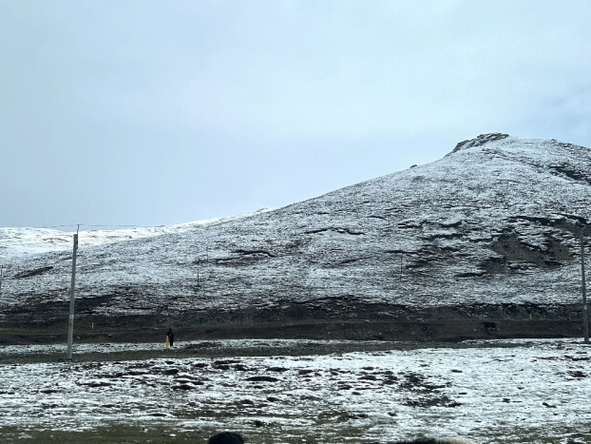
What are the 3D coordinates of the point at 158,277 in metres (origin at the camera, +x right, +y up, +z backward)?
(-16.67, -6.75, -75.60)

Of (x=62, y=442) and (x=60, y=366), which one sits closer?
(x=62, y=442)

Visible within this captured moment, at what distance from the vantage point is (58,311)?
62.0 metres

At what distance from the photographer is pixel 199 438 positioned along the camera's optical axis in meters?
16.0

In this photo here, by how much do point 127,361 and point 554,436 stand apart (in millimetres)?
20415

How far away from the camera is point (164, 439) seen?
51.7ft

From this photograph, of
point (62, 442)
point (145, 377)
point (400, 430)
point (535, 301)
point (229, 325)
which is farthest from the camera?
point (535, 301)

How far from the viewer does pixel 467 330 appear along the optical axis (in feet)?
177

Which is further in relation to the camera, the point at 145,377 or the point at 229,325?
the point at 229,325

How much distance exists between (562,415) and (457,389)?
481 centimetres

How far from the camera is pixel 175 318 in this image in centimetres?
5989

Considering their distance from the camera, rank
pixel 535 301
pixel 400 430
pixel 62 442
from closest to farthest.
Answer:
pixel 62 442 < pixel 400 430 < pixel 535 301

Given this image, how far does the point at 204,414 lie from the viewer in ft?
65.4

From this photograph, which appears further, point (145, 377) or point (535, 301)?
point (535, 301)

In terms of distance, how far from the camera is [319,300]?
214 feet

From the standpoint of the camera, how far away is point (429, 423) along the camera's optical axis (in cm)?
1895

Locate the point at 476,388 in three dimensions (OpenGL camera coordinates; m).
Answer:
(6.88, -6.40, -25.08)

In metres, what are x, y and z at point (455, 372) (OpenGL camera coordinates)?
(6.82, -6.48, -28.02)

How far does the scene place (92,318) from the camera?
194ft

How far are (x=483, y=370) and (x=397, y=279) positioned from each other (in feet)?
156

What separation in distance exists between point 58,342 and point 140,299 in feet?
70.3

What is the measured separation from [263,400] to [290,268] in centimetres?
5800

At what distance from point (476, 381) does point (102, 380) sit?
1532 cm
